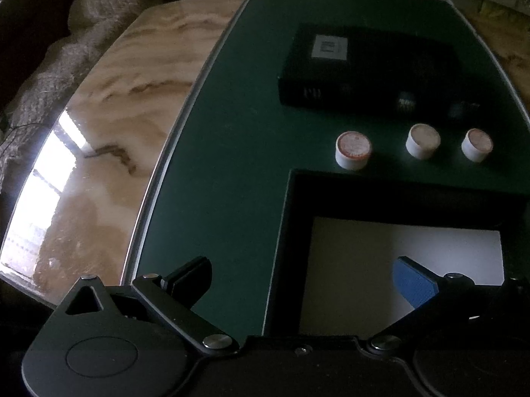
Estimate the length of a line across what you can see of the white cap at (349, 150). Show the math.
True size ≈ 4.0 cm
Endpoints: (335, 150), (371, 150)
Apparent size = 371 − 335 = 36 px
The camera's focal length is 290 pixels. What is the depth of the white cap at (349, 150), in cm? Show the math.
Depth = focal length × true size / apparent size = 290 × 4.0 / 36 = 32.2 cm
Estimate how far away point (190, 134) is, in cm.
35.6
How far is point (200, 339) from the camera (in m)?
0.062
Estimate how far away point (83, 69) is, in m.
0.715
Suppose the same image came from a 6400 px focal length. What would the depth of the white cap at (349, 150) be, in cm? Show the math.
Depth = focal length × true size / apparent size = 6400 × 4.0 / 36 = 711.1 cm
